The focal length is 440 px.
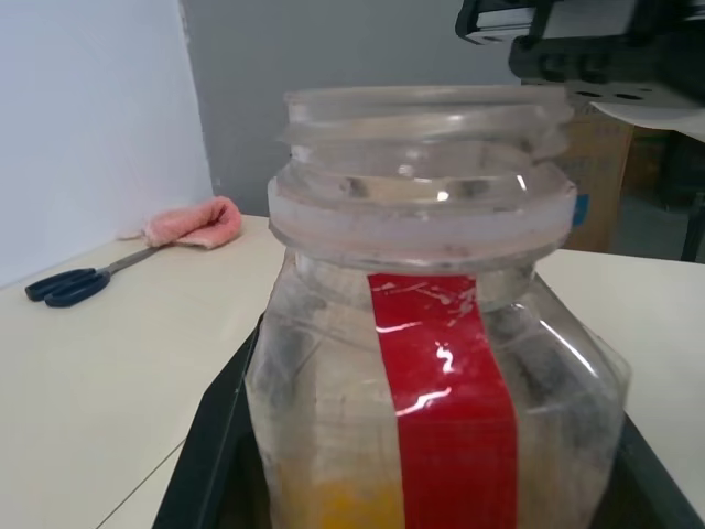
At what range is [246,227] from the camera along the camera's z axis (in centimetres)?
67.4

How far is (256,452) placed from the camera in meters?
0.06

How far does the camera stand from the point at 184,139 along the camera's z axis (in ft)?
2.42

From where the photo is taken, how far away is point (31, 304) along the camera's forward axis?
18.55 inches

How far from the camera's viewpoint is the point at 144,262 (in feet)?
1.85

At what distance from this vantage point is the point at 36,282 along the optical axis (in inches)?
19.41
